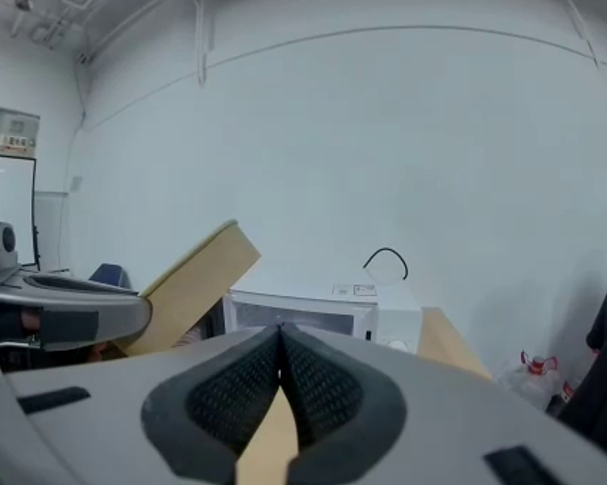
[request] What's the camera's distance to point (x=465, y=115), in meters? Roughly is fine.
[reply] 0.74 m.
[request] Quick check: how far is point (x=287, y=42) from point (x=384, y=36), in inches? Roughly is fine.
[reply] 20 in.
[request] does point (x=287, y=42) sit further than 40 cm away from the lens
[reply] Yes.
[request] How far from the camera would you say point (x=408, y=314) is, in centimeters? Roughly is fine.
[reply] 35 cm.
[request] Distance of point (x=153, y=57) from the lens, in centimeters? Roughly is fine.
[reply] 105 cm.
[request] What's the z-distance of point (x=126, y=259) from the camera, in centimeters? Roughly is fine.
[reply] 130 cm.
